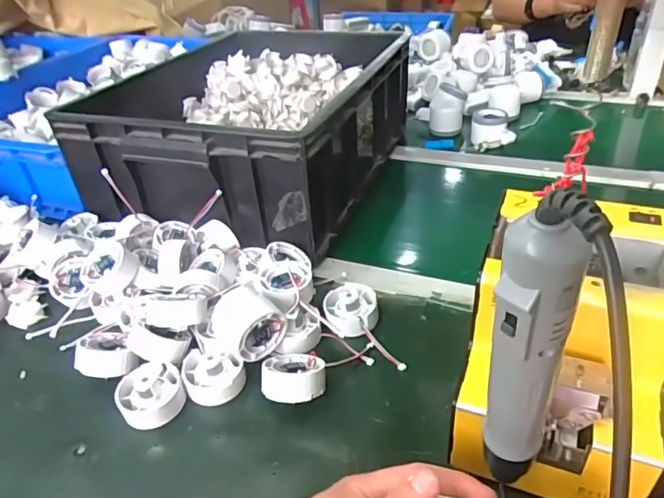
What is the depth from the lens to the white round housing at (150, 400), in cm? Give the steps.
Opposite edges: (113, 396), (186, 396)
Actual size across the line of sight ≈ 6.4 cm
Size in pixels = 186 - 113 = 73 px
Focal length ≈ 500 px
Distance = focal length * actual size / size in pixels = 500 * 6.4 / 73 = 43.8 cm
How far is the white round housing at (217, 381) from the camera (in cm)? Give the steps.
Opposite edges: (181, 377), (246, 377)
Actual size across the line of sight ≈ 6.0 cm
Size in pixels = 246 - 181 = 65 px
Distance = focal length * actual size / size in pixels = 500 * 6.0 / 65 = 46.2 cm
